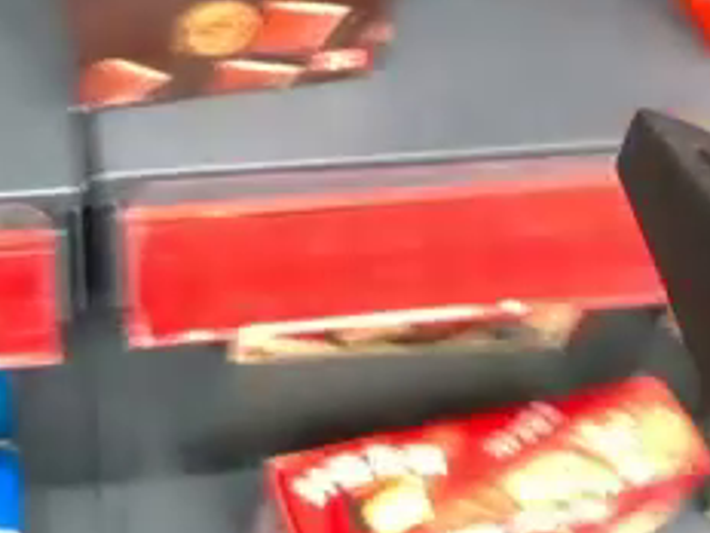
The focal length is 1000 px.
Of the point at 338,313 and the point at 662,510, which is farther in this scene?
the point at 662,510

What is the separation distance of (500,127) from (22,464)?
0.48 metres

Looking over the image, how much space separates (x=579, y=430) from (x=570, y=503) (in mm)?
44

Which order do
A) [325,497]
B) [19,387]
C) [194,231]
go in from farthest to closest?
[19,387]
[325,497]
[194,231]

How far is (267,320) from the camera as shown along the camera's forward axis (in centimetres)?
31.8

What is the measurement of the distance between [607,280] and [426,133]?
0.265 ft

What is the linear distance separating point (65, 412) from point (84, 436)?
23 mm

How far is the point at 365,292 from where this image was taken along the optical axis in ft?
1.07

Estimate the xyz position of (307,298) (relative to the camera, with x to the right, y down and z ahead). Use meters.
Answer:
(-0.016, 0.010, 0.320)

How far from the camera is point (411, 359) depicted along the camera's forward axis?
0.79m

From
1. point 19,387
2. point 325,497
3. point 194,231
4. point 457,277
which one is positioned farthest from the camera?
point 19,387

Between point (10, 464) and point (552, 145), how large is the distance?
365mm

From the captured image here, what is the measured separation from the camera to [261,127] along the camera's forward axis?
0.31 metres

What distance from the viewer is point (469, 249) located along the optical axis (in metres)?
0.33

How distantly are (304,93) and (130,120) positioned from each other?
58 millimetres

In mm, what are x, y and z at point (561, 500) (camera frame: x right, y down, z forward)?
(119, 138, 644)

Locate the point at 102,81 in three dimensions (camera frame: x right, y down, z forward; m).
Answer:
(-0.074, -0.054, 0.285)

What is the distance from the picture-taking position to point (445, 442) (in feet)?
2.09

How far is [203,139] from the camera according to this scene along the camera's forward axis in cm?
30.1

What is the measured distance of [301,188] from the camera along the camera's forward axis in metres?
0.30

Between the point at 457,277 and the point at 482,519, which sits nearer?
the point at 457,277

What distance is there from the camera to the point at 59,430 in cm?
70.1

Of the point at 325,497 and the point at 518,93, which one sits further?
the point at 325,497
